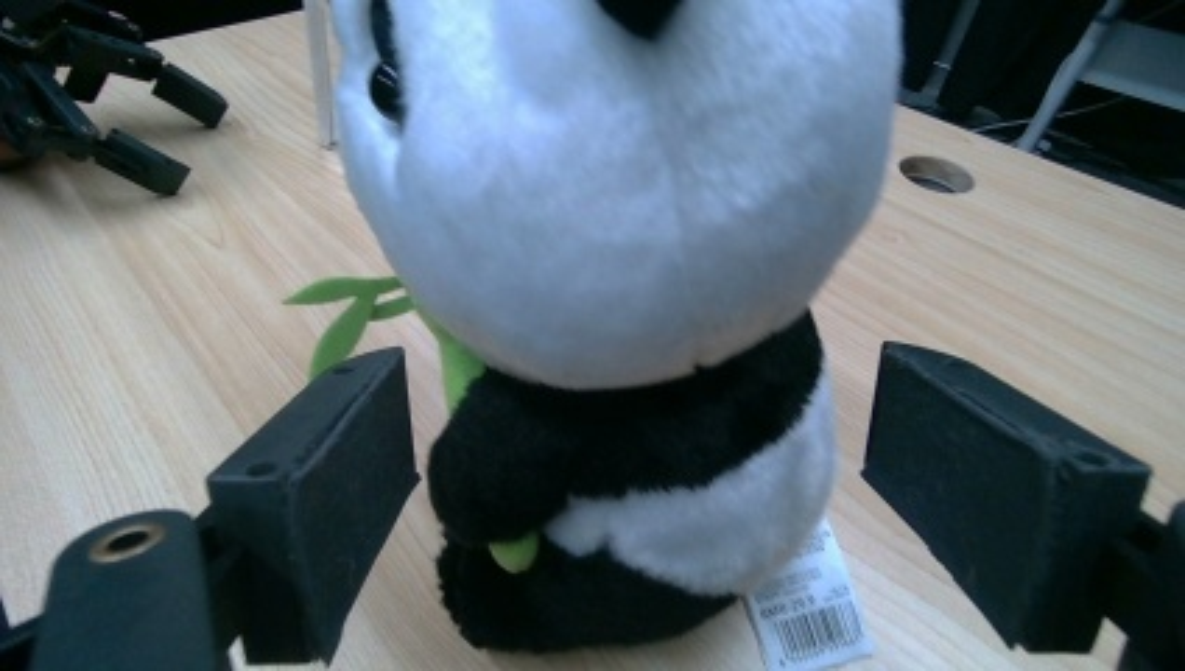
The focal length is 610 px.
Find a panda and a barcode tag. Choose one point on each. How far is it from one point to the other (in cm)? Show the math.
Panda: at (616, 169), depth ~ 8.8 cm
Barcode tag: at (803, 610), depth ~ 20.0 cm
Difference across the image ~ 13.3 cm
Depth difference = 20.0 - 8.8 = 11.2 cm
Total distance = sqrt(difference across the image**2 + depth difference**2) = sqrt(13.3**2 + 11.2**2) = 17.4 cm
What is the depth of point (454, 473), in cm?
13.2
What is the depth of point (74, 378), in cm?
26.1
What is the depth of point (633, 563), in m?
0.144
